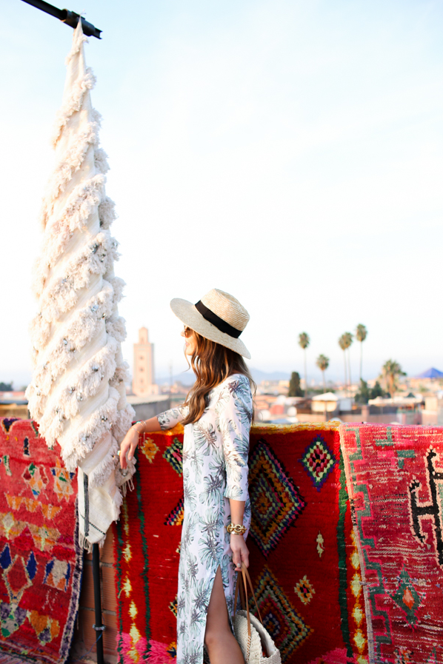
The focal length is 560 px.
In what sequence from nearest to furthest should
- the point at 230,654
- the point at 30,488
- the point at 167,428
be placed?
the point at 230,654, the point at 167,428, the point at 30,488

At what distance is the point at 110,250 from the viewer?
2.44 m

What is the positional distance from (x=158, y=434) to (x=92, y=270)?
0.79m

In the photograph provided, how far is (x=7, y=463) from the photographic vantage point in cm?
297

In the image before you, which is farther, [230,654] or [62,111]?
[62,111]

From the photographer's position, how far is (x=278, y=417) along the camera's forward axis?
152 ft

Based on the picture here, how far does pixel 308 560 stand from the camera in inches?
84.1

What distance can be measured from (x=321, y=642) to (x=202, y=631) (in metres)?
0.51

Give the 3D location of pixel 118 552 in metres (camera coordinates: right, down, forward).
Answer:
(-0.49, 1.06, 2.58)

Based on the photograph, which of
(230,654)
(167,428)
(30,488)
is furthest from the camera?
(30,488)

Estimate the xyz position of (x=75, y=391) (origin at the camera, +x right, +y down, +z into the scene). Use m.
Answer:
(-0.61, 0.25, 2.29)

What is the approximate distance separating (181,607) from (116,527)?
2.34ft

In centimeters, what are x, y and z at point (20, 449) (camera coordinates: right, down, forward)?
(-108, 64, 291)

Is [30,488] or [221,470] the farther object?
[30,488]

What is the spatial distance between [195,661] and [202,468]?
69 centimetres

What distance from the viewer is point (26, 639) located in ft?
8.99

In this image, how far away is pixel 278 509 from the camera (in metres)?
2.20

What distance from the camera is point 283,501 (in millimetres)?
2194

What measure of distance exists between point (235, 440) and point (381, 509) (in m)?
0.60

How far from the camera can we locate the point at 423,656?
189 centimetres

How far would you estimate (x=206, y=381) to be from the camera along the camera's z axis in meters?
2.10

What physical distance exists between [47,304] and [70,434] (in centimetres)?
56
